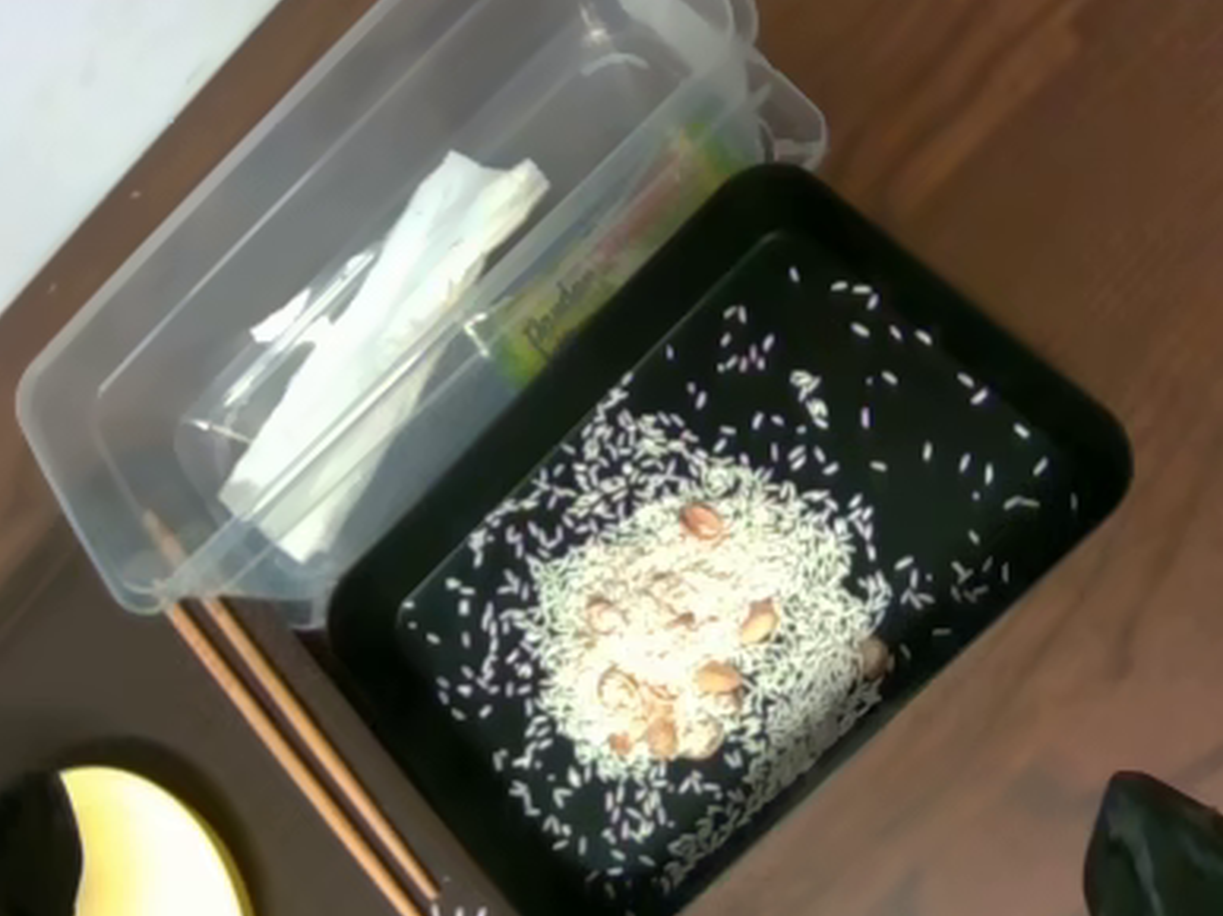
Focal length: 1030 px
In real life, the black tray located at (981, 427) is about 29 centimeters long.
